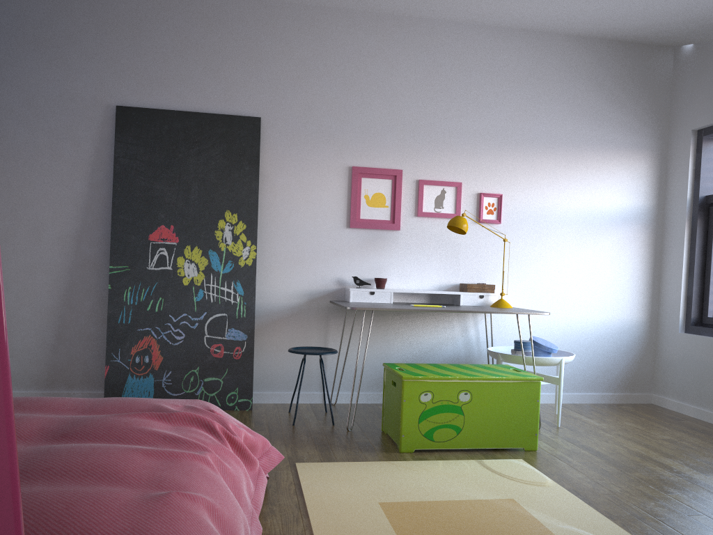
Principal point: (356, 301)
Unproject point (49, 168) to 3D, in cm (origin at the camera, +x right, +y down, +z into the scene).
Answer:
(-204, -88, 409)

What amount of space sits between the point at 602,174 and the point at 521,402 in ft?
7.54

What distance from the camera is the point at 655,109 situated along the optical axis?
485 cm

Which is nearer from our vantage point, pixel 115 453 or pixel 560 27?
pixel 115 453

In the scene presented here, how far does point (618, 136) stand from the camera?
480 centimetres

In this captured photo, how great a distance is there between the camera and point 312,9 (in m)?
4.34

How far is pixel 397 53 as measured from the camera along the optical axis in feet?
14.6

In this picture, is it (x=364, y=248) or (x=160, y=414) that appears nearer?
(x=160, y=414)

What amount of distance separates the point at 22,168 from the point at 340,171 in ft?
6.94

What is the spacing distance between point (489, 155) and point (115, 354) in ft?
9.87

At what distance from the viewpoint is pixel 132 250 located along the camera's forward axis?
4.09 meters

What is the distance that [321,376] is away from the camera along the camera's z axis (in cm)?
449

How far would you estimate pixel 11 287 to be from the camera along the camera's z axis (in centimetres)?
409

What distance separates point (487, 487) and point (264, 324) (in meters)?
2.14

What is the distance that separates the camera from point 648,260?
4.91 m

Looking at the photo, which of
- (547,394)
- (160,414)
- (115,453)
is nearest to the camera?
(115,453)

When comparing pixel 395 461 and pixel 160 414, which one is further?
pixel 395 461

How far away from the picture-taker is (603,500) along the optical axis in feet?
8.91

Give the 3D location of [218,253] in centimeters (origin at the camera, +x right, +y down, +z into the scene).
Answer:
(-93, -33, 419)

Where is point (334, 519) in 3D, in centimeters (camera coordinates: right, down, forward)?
(-8, 84, 238)

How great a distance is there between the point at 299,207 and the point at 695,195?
9.76ft

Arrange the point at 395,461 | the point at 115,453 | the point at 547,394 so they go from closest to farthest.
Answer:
the point at 115,453 < the point at 395,461 < the point at 547,394

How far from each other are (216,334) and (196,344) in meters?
0.15
